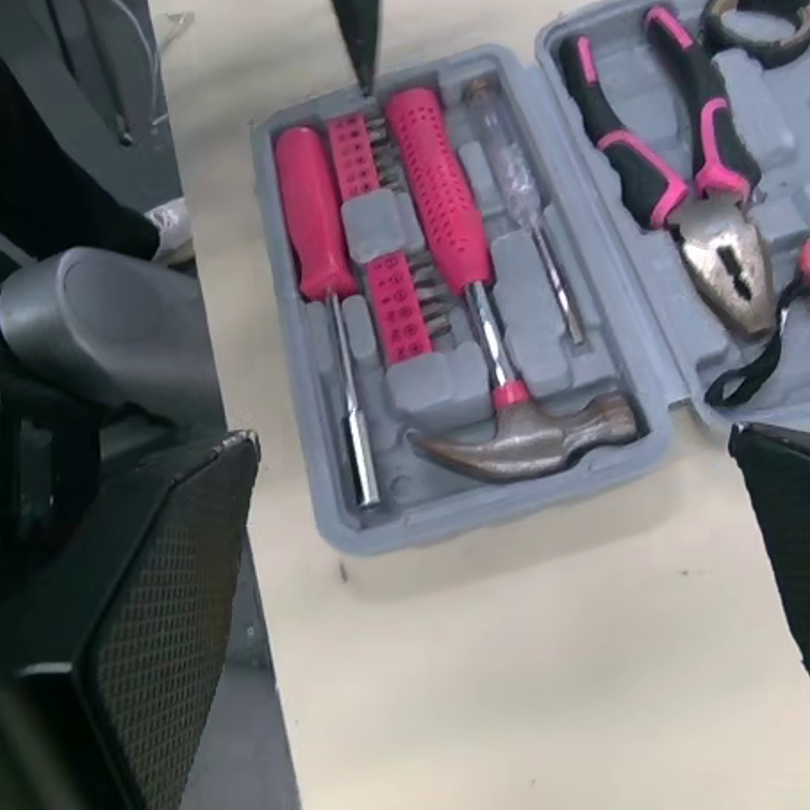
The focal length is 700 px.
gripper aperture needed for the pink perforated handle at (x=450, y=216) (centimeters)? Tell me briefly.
Probably around 2.2 centimeters.
